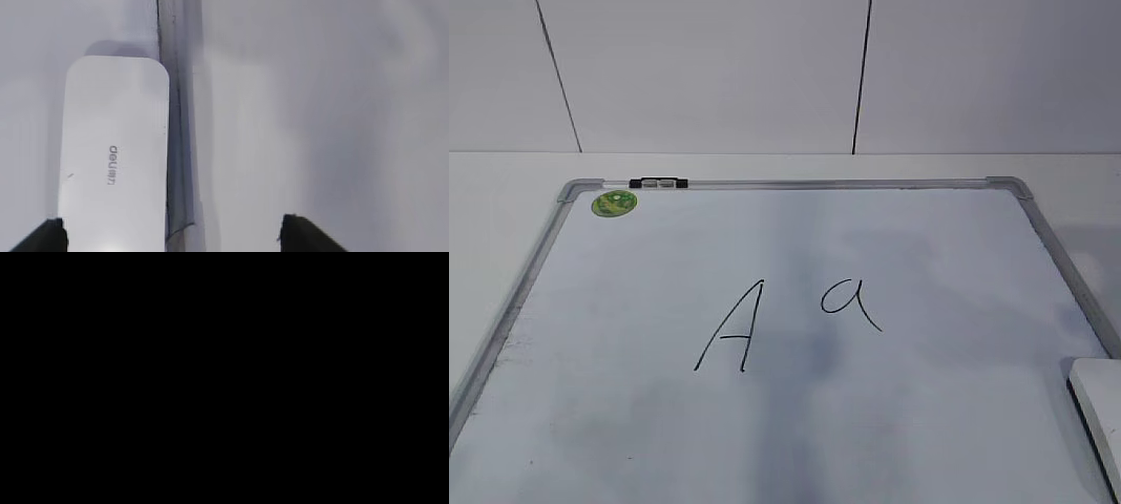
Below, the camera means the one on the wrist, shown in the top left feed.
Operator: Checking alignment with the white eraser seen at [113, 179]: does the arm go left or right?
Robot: My answer: left.
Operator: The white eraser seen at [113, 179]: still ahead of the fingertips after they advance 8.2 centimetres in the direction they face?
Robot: yes
